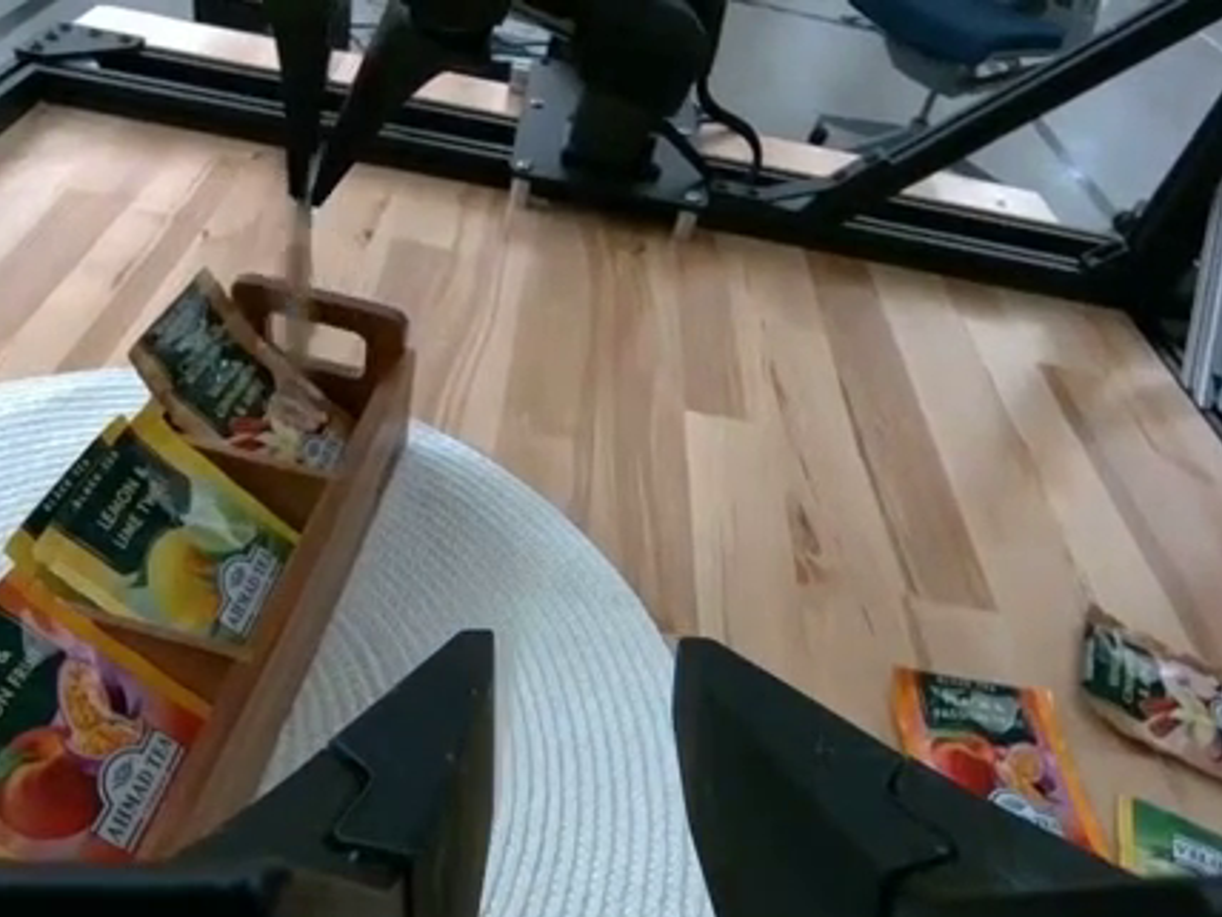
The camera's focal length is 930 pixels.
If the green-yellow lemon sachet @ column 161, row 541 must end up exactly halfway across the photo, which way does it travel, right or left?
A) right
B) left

A

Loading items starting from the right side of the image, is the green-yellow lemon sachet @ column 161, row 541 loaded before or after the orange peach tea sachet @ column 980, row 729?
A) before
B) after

B

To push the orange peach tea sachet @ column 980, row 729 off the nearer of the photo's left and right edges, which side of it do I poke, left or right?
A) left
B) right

A

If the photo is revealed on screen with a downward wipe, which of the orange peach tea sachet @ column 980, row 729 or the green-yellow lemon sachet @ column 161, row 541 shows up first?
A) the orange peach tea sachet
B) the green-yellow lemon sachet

B

